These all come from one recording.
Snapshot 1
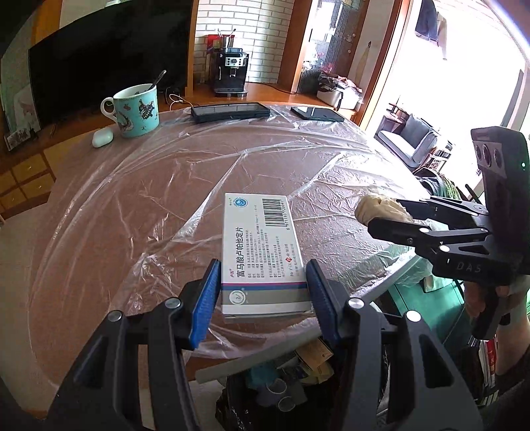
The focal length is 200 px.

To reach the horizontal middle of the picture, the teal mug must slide right.
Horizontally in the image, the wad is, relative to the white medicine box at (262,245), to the right.
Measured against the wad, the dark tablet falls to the left in the image.
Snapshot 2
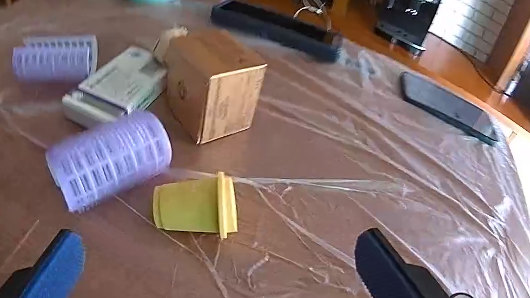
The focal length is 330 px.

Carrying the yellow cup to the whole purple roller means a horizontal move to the left in the frame.
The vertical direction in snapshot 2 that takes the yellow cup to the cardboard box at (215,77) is up.
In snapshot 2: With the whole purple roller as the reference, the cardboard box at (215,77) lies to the right in the picture.
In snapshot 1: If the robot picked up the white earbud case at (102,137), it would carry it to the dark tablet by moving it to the right in the frame.
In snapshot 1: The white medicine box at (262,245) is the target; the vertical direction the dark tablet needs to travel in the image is down.
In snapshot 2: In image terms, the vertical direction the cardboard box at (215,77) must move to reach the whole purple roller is down.
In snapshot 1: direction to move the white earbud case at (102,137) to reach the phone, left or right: right
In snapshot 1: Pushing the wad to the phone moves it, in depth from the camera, farther
